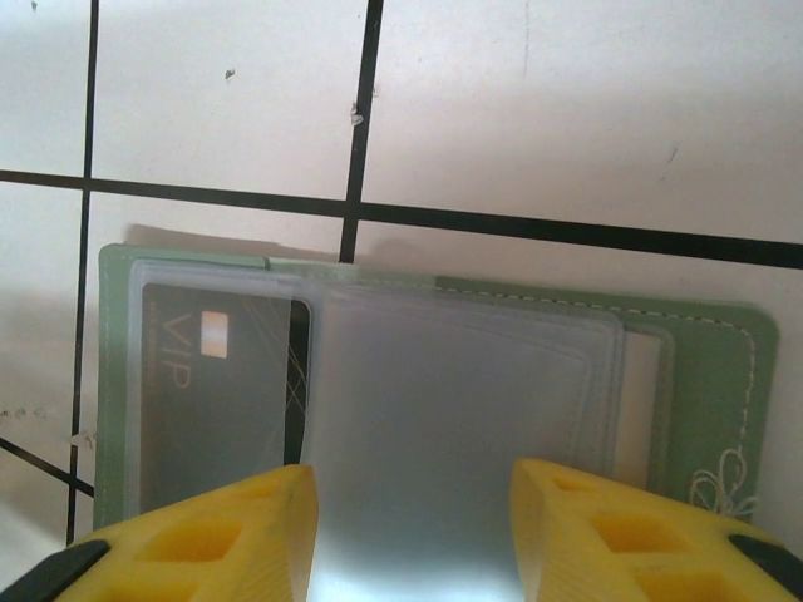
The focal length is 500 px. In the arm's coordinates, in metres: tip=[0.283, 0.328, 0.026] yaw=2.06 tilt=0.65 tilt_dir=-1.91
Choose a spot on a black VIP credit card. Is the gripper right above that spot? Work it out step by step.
Black VIP credit card: at (223, 356)
Spot straight below the gripper: (432, 474)
Offset right in the image ≈ -0.058 m
Offset up in the image ≈ 0.022 m
Image right, in the arm's axes = (cos(yaw), sin(yaw)) = (cos(2.06), sin(2.06)) = (-0.470, 0.883)
Image up, in the arm's axes = (-sin(yaw), cos(yaw)) = (-0.883, -0.470)
Move = offset right × image right + offset up × image up = -0.058 × (-0.470, 0.883) + 0.022 × (-0.883, -0.470) = (0.008, -0.062) m
New position = tip + move = (0.283, 0.328) + (0.008, -0.062) = (0.291, 0.266) m
Distance to move = √(0.008² + (-0.062)²) = 0.063 m
Lined up (within 0.02 m)? 0.063 ≥ 0.02, so no
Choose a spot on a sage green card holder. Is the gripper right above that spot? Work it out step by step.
Sage green card holder: at (709, 432)
Spot straight below the gripper: (432, 474)
Offset right in the image ≈ 0.049 m
Offset up in the image ≈ 0.013 m
Image right, in the arm's axes = (cos(yaw), sin(yaw)) = (cos(2.06), sin(2.06)) = (-0.470, 0.883)
Image up, in the arm's axes = (-sin(yaw), cos(yaw)) = (-0.883, -0.470)
Move = offset right × image right + offset up × image up = 0.049 × (-0.470, 0.883) + 0.013 × (-0.883, -0.470) = (-0.035, 0.037) m
New position = tip + move = (0.283, 0.328) + (-0.035, 0.037) = (0.248, 0.365) m
Distance to move = √((-0.035)² + 0.037²) = 0.051 m
Lined up (within 0.02 m)? 0.051 ≥ 0.02, so no
